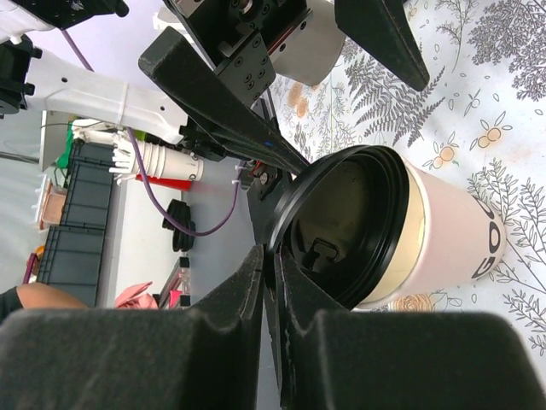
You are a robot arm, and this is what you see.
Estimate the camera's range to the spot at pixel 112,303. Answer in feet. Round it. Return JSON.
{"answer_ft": 7}
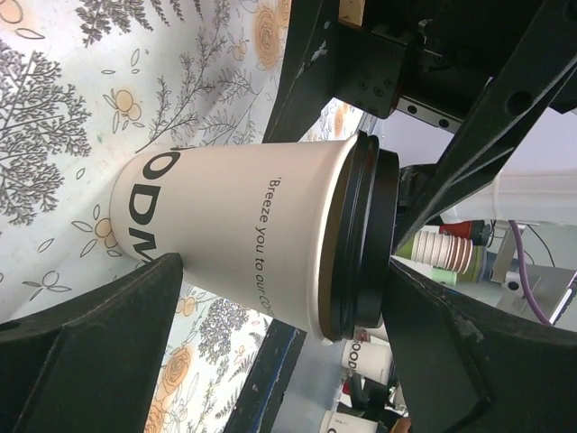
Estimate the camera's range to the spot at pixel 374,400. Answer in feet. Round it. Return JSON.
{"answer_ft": 3}
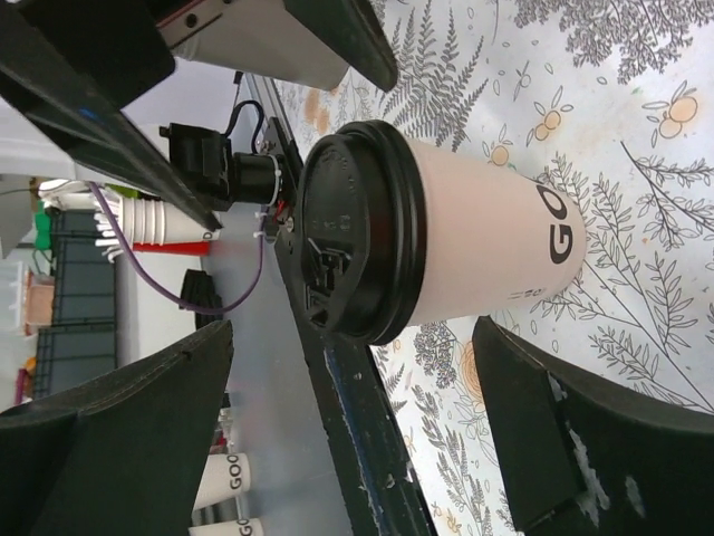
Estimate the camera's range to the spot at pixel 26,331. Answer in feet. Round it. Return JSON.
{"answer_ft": 7}
